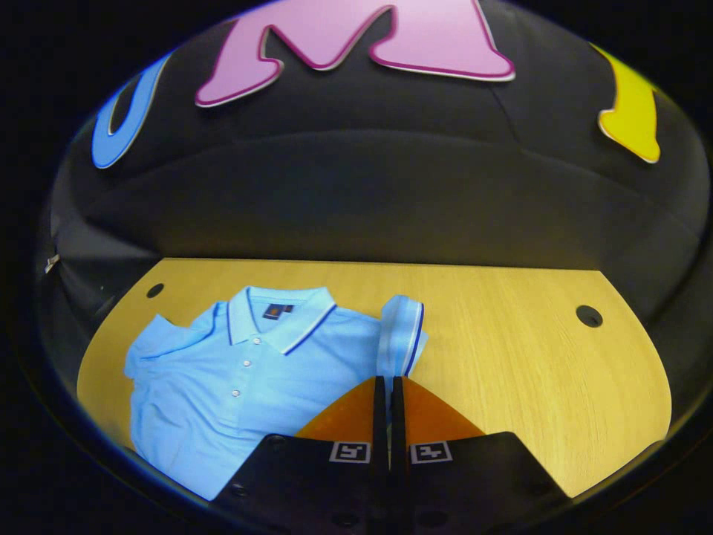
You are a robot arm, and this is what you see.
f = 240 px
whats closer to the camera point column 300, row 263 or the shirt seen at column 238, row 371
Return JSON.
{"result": "shirt seen at column 238, row 371"}

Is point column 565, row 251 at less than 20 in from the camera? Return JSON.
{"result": true}

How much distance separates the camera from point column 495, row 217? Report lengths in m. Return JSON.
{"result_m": 0.273}

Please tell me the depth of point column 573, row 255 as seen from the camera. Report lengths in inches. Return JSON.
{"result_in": 11.0}

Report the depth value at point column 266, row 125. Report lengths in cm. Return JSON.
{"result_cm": 22.2}

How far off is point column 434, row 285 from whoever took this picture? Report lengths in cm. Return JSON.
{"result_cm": 31.8}

